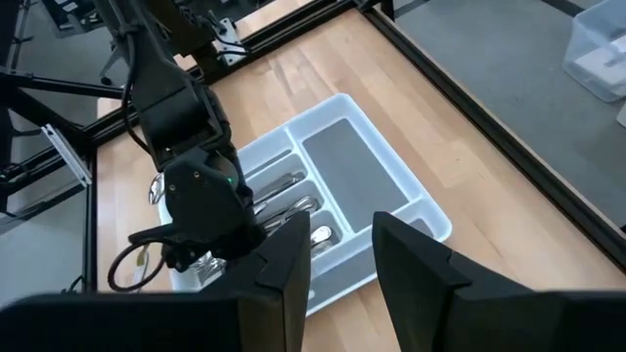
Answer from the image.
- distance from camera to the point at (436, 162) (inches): 19.5
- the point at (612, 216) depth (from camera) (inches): 43.2
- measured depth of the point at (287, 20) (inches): 29.4
